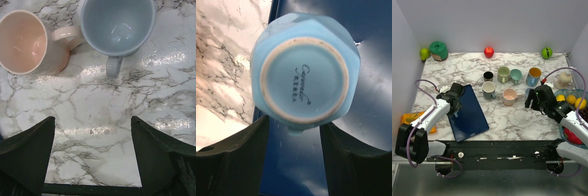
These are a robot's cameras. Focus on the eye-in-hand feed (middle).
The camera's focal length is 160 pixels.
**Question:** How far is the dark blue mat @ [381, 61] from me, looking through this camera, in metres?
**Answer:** Estimated at 0.184m.

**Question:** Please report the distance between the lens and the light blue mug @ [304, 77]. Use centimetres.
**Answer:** 8.9cm or so.

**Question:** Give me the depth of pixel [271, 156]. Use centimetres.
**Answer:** Roughly 23.5cm.

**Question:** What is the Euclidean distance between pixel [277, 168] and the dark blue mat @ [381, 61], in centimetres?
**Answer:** The distance is about 20.5cm.

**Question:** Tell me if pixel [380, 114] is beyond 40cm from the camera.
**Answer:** no

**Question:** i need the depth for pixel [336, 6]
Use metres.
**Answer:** Pixel [336, 6] sits about 0.169m away.

